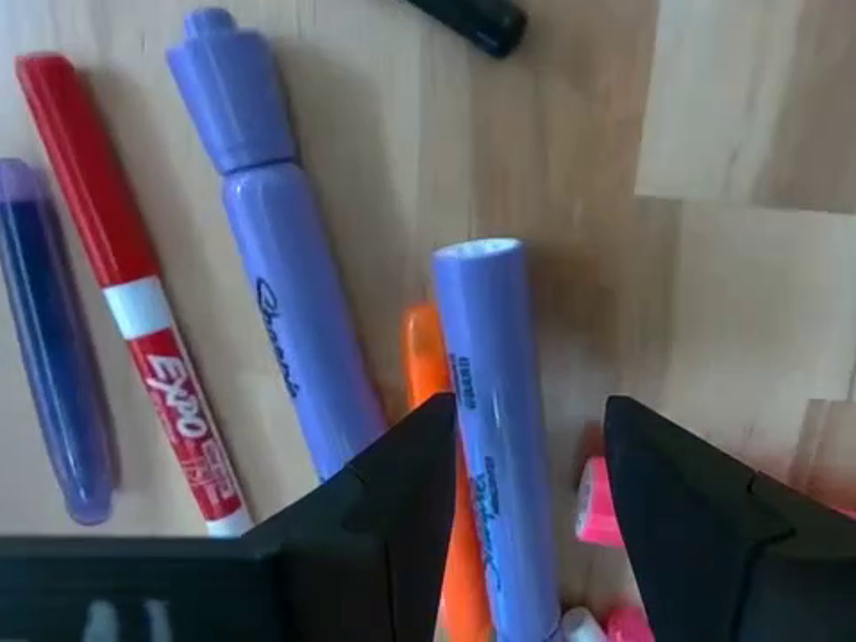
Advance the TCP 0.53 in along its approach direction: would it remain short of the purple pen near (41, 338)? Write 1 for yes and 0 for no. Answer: 1
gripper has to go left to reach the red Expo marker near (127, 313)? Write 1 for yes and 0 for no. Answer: 1
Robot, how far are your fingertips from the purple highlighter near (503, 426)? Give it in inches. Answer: 0.4 in
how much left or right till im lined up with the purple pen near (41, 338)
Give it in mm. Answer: left by 112 mm
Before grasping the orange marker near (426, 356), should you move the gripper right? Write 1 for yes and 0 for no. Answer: 0
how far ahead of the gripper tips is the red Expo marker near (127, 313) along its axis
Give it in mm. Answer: 23 mm
